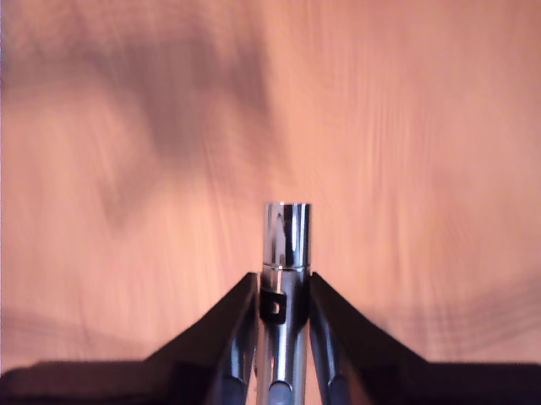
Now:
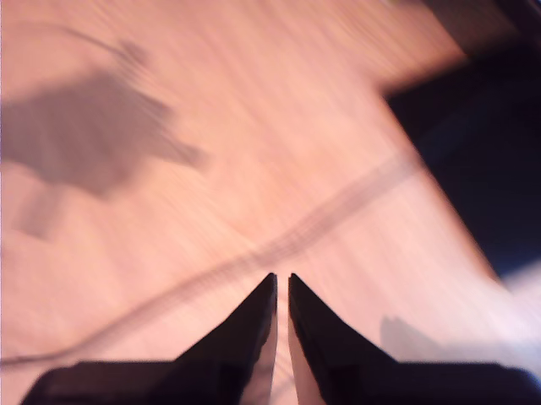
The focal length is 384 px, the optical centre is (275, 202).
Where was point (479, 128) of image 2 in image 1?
out of view
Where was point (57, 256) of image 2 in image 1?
[162, 210]
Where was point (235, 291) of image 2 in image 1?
hidden
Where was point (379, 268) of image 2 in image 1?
out of view
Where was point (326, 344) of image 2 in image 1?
on the gripper
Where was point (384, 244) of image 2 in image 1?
out of view
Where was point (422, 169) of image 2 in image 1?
out of view
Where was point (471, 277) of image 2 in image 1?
out of view
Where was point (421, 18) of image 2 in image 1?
out of view
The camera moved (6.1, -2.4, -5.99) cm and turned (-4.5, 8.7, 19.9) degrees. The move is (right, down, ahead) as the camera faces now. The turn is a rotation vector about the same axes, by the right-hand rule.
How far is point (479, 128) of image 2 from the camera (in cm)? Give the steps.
Match in image 1: out of view, so can't triangulate
Estimated depth ≈ 30.7 cm
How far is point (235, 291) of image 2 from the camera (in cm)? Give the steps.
Match in image 1: hidden, so can't triangulate
Estimated depth ≈ 28.3 cm
